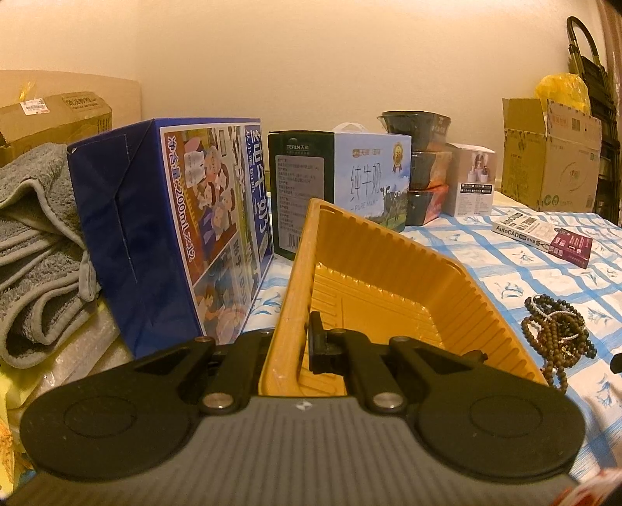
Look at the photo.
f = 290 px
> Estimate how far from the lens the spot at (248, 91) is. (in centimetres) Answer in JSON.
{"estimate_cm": 110.1}
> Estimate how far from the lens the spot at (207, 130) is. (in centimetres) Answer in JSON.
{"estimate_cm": 21.6}
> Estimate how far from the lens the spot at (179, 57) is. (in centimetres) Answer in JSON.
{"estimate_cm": 101.6}
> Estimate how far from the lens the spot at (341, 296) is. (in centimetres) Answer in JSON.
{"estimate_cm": 28.6}
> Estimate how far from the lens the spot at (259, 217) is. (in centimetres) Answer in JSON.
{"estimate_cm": 39.0}
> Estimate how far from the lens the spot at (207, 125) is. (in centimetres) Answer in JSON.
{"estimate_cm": 21.5}
